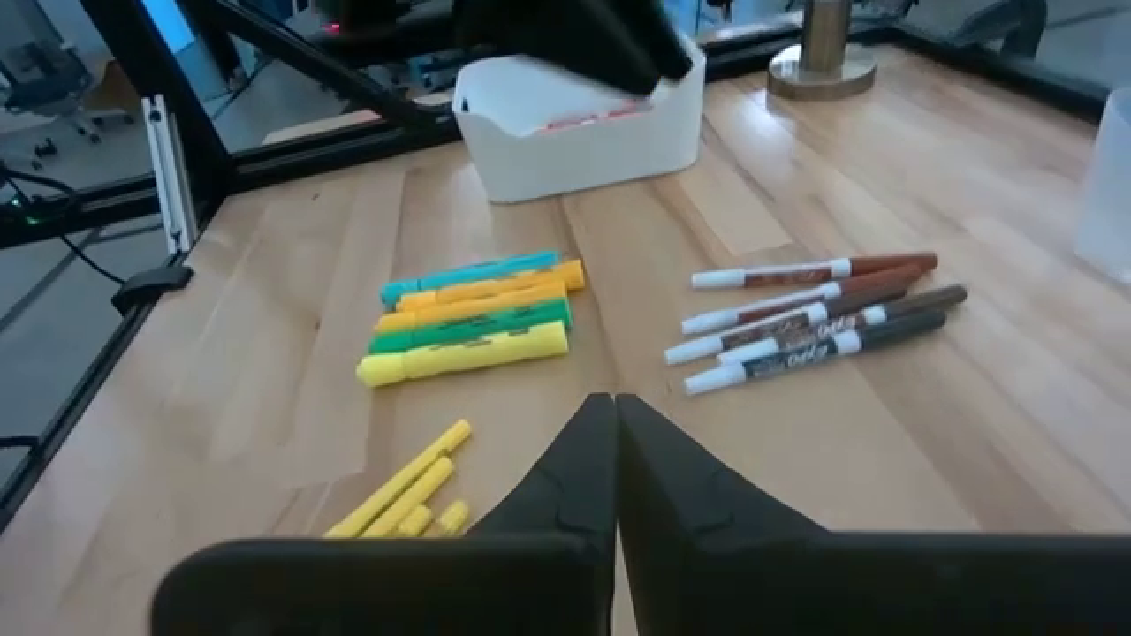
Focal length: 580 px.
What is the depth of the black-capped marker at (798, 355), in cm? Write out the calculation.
Actual span ~ 13.5 cm
Endpoints: (684, 385), (945, 318)
Span in the image = sqrt((945 - 684)**2 + (385 - 318)**2) = 269 px
Depth = focal length * actual span / span in the image = 580 * 13.5 / 269 = 29.1 cm
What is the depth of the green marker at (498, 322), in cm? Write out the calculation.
Actual span ~ 11.8 cm
Endpoints: (372, 340), (569, 312)
Span in the image = sqrt((569 - 372)**2 + (340 - 312)**2) = 199 px
Depth = focal length * actual span / span in the image = 580 * 11.8 / 199 = 34.4 cm
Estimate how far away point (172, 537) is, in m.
0.27
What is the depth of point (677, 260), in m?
0.38
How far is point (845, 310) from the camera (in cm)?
30.4
